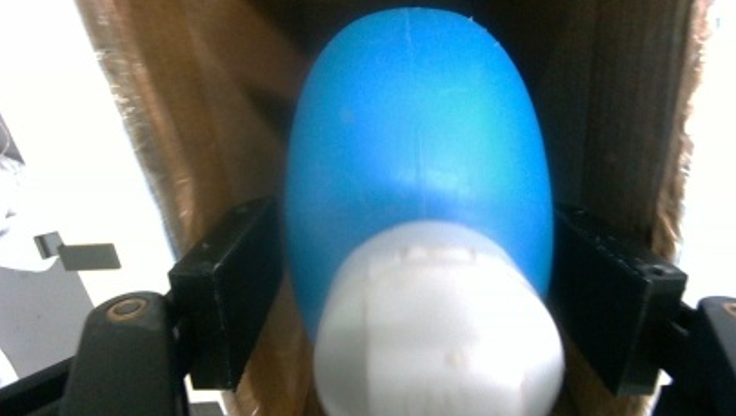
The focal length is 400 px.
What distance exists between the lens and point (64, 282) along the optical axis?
3.553ft

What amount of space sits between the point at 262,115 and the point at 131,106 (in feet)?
0.201

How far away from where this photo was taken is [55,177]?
0.274 metres

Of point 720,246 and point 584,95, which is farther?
point 720,246

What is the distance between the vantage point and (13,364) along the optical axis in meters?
1.210

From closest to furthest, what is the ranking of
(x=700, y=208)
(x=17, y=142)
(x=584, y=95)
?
(x=584, y=95), (x=700, y=208), (x=17, y=142)

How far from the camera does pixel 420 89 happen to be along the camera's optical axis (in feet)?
0.201

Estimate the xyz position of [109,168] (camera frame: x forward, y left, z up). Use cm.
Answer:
(26.6, 17.5, 2.7)

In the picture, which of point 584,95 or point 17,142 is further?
point 17,142

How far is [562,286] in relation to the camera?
8.2 cm

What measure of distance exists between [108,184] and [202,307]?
25.8 centimetres

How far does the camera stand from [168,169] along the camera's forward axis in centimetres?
7.8

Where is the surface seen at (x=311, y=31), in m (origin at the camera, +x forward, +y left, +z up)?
(0.207, 0.030, 0.092)

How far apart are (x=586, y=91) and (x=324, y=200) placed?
0.230 ft

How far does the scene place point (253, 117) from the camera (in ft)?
0.400

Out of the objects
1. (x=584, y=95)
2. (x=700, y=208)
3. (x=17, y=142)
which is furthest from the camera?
(x=17, y=142)

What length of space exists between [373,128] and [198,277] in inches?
1.45

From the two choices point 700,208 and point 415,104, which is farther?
point 700,208

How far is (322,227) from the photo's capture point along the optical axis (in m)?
0.063

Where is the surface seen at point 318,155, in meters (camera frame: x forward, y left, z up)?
(0.064, 0.008, 0.009)

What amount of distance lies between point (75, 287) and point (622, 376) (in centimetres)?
135.0

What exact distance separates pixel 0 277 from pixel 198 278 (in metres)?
1.435

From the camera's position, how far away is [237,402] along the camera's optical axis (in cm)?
8.2
